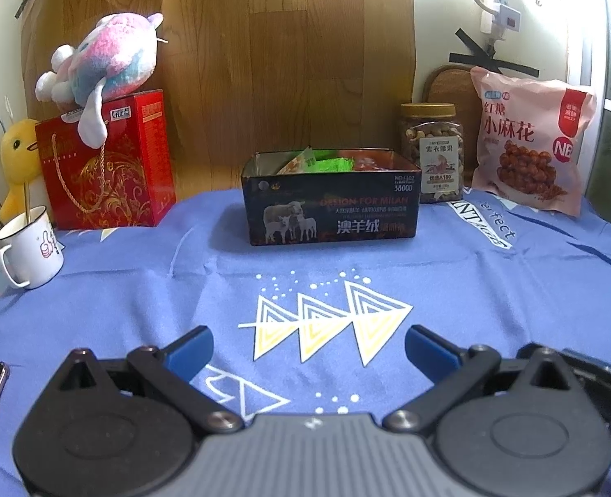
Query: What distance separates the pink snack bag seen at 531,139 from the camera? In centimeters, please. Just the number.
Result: 37.2
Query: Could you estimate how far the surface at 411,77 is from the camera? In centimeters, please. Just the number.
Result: 43.8
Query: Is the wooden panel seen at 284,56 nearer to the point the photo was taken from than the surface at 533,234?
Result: No
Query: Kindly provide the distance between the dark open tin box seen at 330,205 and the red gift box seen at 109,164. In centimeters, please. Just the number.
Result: 32.1
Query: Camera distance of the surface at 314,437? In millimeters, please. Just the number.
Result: 50
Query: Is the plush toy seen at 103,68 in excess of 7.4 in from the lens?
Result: Yes
